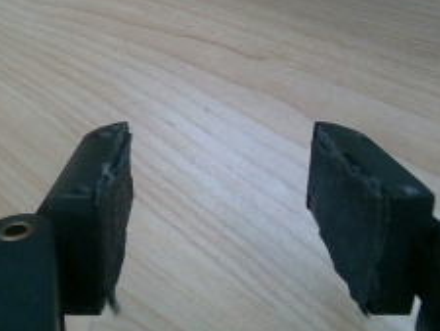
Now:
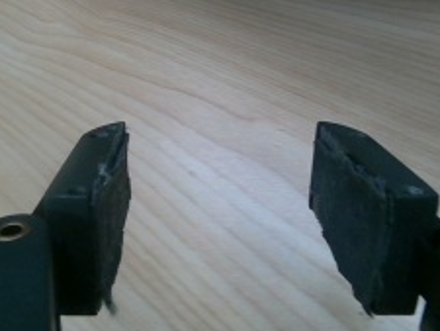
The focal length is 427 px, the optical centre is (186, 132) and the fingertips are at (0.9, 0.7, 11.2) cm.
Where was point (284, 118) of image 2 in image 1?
[294, 56]
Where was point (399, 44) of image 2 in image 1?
out of view
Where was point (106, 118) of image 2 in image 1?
[119, 67]
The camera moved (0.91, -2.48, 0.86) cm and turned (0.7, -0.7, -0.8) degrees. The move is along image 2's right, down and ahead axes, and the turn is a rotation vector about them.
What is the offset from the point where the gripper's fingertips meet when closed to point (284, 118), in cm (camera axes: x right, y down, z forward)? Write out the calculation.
Same point in image 1: (294, 56)
Lens distortion: small
Without the rotation = (294, 56) rotated by (-0.7, 0.7, 0.8) degrees = (300, 63)
Shift in y = 63 - 118 = -55 px
Pixels from centre = 63 - 132 = -69 px
Depth = (focal length × move down - pixels from centre × move ahead) / shift = (427 × (-2.48) - (-69) × 0.86) / (-55) = (-1058.96 - (-59.34)) / (-55) = -999.62 / (-55) = 18.2 cm
Right of the camera = (x - centre x) × depth / focal length = (284 - 186) × 18.2 / 427 = 4.2 cm
Down from the camera = (y - centre y) × depth / focal length = (118 - 132) × 18.2 / 427 = -0.6 cm
Offset = (right, down, depth) - fingertips = (4.2, -0.6, 18.2) - (0.9, 0.7, 11.2) = (3.3, -1.3, 7.0) cm
Is that point where the fingertips would close? no
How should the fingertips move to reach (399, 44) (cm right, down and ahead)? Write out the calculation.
Same point in image 1: out of view, so can't triangulate
Estimated depth ≈ 17.9 cm
Right of the camera = (x - centre x) × depth / focal length = (399 - 186) × 17.9 / 427 = 8.9 cm
Down from the camera = (y - centre y) × depth / focal length = (44 - 132) × 17.9 / 427 = -3.7 cm
Offset = (right, down, depth) - fingertips = (8.9, -3.7, 17.9) - (0.9, 0.7, 11.2) = (8.0, -4.4, 6.7) cm
Is that point where the fingertips would close? no
